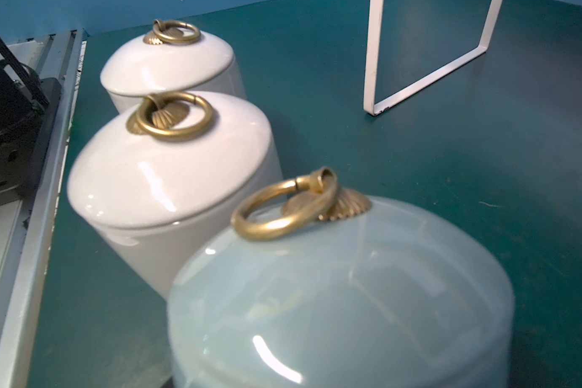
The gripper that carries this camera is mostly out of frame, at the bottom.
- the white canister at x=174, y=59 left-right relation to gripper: left
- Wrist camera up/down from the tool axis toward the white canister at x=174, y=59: up
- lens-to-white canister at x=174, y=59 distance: 6.3in
